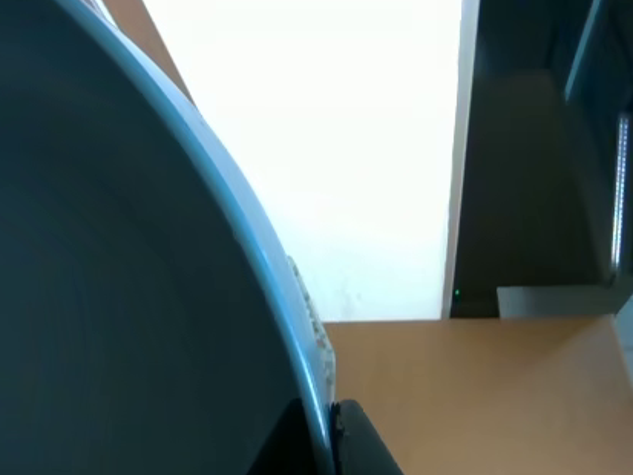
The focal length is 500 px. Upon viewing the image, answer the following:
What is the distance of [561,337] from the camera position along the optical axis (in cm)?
124.3

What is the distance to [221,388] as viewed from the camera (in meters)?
0.119

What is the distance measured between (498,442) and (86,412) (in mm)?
1200

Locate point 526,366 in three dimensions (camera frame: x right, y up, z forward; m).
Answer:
(0.519, -0.321, 1.219)

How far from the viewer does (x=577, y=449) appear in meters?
1.112

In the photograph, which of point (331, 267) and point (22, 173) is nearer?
point (22, 173)

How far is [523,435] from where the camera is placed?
44.96 inches

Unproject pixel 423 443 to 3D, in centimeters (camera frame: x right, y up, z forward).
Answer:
(25.3, -48.9, 116.5)

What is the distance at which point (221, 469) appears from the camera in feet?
0.403

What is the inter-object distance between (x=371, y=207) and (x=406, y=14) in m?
0.385

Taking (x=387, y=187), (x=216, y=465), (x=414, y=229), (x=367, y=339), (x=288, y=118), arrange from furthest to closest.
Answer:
(x=367, y=339), (x=414, y=229), (x=387, y=187), (x=288, y=118), (x=216, y=465)

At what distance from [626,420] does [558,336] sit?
0.233 metres

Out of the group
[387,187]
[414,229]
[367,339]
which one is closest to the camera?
[387,187]

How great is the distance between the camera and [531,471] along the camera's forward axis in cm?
110.4

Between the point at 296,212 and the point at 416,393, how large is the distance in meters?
0.601

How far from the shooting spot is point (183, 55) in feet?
2.066

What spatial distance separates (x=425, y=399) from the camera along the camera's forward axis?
1.215m

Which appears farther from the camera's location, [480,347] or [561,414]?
[480,347]

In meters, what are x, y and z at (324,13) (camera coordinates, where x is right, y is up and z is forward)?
(0.008, 0.258, 0.575)

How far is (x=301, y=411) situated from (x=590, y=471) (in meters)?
1.274

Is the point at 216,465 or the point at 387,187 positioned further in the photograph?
the point at 387,187

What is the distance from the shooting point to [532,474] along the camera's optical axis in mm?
1100

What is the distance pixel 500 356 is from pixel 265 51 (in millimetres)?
970
